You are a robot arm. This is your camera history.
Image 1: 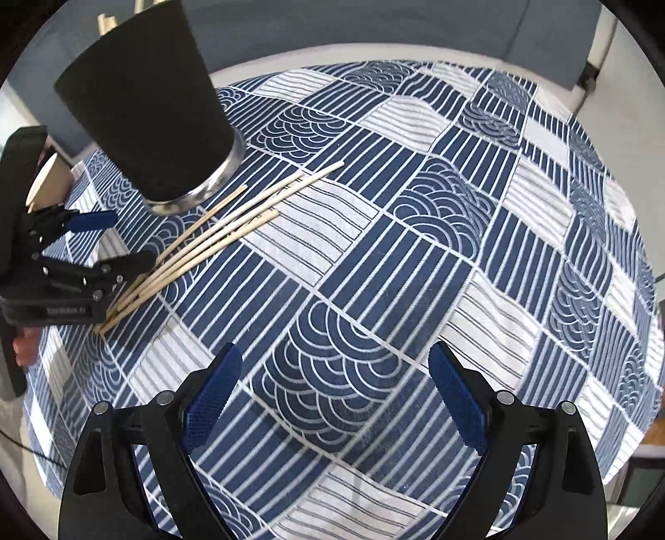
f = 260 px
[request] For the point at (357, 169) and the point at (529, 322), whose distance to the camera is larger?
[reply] The point at (357, 169), it's more distant.
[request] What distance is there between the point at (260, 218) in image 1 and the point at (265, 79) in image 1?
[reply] Around 22.7 cm.
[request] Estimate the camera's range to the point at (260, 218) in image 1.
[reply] Estimated at 17.5 cm.
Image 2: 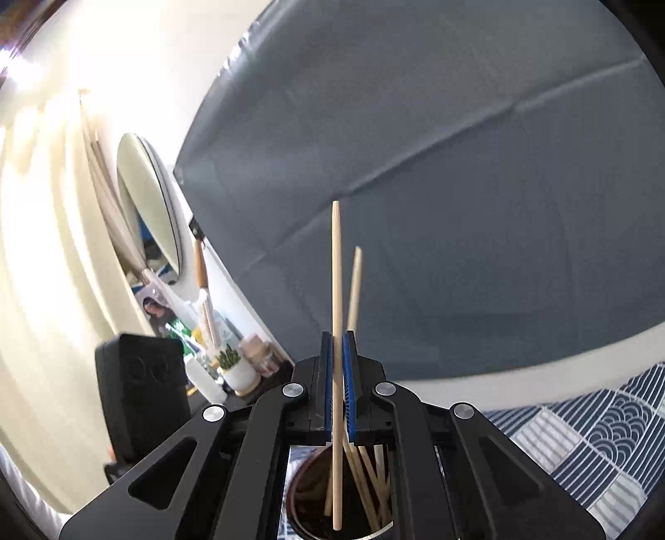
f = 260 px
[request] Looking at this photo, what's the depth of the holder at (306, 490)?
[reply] 14.7 cm, roughly.
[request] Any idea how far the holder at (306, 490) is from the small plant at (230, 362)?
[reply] Around 46.0 cm.
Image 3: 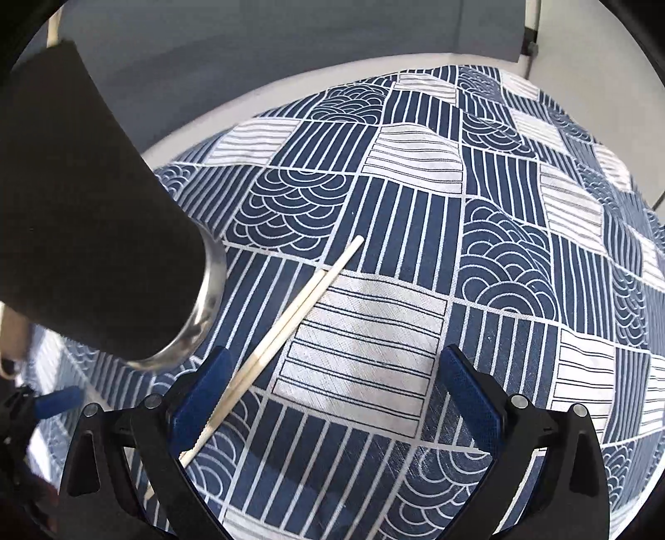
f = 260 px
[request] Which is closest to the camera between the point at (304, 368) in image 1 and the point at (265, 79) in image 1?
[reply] The point at (304, 368) in image 1 is closest.
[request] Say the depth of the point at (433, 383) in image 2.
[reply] It's about 36.7 cm away.
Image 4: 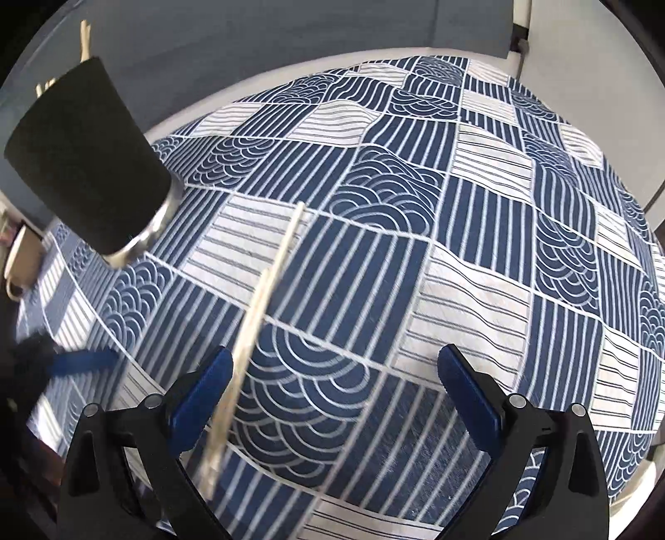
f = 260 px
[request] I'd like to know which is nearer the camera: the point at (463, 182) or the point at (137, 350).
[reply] The point at (137, 350) is nearer the lens.
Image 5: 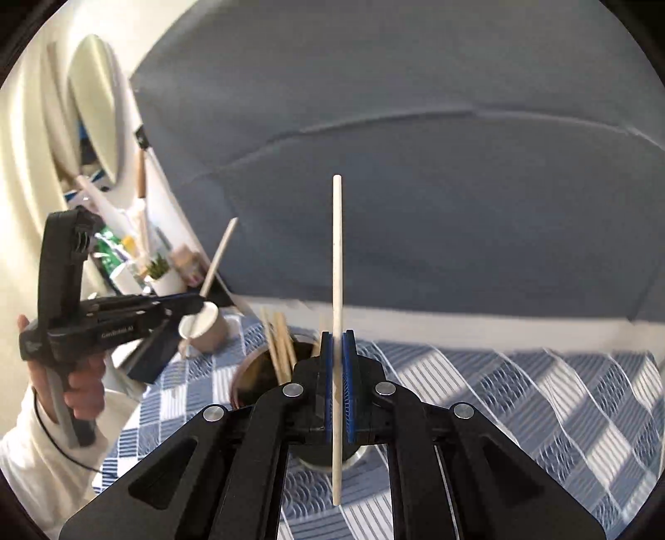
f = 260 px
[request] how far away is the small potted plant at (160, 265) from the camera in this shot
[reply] That's 52.7 cm.
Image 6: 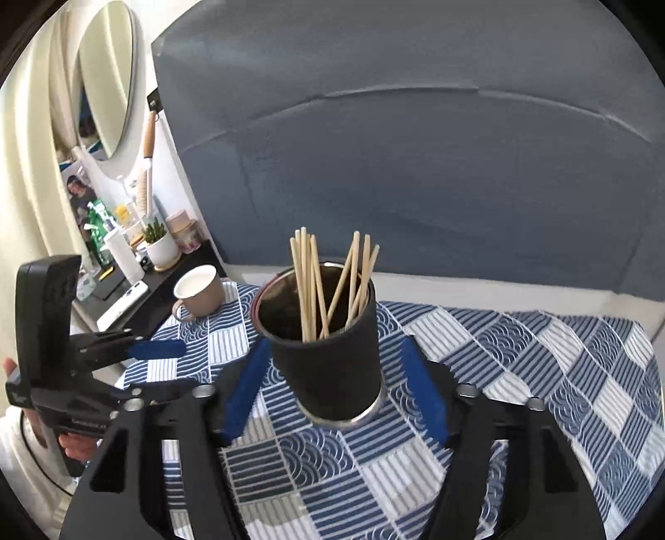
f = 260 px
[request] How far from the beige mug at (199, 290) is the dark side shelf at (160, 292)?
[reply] It comes to 14.9 cm.
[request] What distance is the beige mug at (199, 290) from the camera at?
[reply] I'd estimate 42.4 cm.
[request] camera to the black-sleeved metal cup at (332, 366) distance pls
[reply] Somewhere near 19.0 cm.
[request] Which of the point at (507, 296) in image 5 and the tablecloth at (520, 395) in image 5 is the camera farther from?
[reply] The point at (507, 296) in image 5 lies farther out.
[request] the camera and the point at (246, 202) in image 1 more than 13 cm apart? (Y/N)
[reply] Y
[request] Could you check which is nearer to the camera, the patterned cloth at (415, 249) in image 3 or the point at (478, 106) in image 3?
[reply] The patterned cloth at (415, 249) in image 3, by the look of it.
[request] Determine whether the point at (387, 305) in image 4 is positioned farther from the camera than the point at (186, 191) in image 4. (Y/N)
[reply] N
